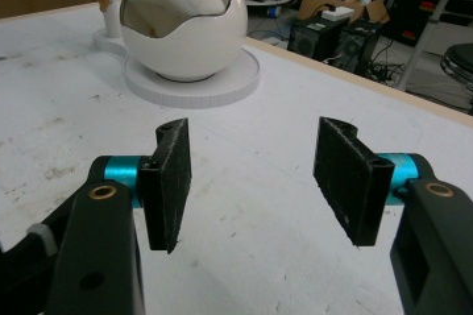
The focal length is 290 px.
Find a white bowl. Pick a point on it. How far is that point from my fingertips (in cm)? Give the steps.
Where the fingertips would meet: at (252, 173), depth ≈ 11.2 cm
White bowl: at (186, 54), depth ≈ 27.4 cm
Forward = object depth − fingertip depth = 27.4 − 11.2 = 16.2 cm
Right of the fingertips ≈ -5.1 cm
Down from the fingertips ≈ -10.4 cm
Total distance = √(forward² + right² + down²) = √(16.2² + (-5.1)² + (-10.4)²) = 19.9 cm
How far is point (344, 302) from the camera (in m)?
0.165
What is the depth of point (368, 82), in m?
0.389
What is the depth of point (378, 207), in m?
0.082
